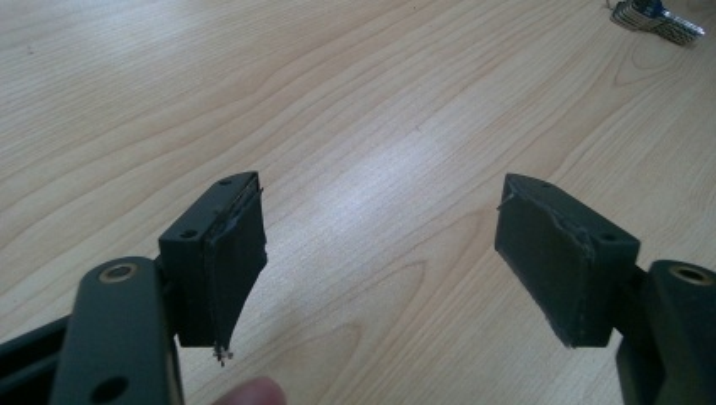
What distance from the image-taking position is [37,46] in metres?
0.19

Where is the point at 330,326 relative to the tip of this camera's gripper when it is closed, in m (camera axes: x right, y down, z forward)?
(-0.016, 0.054, 0.037)

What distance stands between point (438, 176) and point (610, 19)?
7.90 inches

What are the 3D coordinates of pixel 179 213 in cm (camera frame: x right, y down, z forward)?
(-7.7, 0.5, 15.7)

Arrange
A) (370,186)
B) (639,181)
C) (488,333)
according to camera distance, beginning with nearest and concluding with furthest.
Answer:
1. (488,333)
2. (370,186)
3. (639,181)

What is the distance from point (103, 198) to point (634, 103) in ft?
0.96

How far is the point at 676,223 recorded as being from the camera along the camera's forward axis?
0.611 ft

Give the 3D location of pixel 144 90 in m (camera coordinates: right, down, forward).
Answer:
(-0.108, -0.057, 0.184)

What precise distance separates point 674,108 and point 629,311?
227 mm

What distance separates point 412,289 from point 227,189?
0.09m

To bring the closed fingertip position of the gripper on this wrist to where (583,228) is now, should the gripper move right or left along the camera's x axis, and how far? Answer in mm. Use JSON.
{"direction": "right", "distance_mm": 41}

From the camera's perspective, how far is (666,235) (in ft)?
0.60

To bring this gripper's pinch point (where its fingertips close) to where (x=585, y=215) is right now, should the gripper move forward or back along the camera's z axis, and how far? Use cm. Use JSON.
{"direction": "back", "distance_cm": 2.8}

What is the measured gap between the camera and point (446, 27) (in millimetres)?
233

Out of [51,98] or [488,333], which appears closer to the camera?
[488,333]

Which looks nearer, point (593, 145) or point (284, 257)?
point (284, 257)

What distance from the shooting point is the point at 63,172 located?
15.9cm

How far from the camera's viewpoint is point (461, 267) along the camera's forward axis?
0.532 feet

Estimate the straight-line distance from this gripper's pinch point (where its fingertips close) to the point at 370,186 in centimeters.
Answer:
6.7

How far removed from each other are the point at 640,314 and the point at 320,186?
0.13 metres

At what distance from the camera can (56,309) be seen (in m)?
0.14

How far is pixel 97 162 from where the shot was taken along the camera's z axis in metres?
0.16

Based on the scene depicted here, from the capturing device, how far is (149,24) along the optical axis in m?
0.20

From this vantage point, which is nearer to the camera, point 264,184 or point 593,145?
point 264,184

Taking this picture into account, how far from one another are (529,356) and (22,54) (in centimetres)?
27.8

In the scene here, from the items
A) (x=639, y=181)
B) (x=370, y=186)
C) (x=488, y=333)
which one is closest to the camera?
(x=488, y=333)

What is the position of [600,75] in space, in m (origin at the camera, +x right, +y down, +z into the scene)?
(0.154, -0.081, 0.232)
